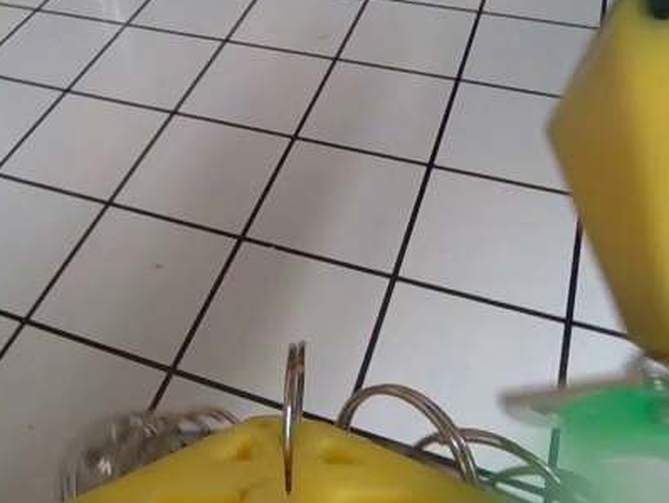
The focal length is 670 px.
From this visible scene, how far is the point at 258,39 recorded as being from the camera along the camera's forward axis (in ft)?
1.85

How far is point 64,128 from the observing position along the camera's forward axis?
0.49m

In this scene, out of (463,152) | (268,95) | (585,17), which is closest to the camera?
(463,152)

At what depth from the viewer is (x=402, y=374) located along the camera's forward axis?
1.204 feet

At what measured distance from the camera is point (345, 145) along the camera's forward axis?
1.572ft

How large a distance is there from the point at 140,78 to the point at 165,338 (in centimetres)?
25.4

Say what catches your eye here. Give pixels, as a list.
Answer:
- keyring (293, 389)

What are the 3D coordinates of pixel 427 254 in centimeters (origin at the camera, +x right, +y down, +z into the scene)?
(5.7, 0.1, 41.8)

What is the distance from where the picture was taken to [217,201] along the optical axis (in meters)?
0.45

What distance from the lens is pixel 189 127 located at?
493mm

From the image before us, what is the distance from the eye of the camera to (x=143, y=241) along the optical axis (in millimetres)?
425

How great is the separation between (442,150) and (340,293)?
0.465 feet

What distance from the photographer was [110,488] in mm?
72

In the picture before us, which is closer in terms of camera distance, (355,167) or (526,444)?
(526,444)

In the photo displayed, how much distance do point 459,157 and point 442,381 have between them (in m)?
0.17

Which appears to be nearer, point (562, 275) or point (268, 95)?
point (562, 275)

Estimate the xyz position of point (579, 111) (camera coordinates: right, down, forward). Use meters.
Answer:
(0.031, -0.018, 0.086)
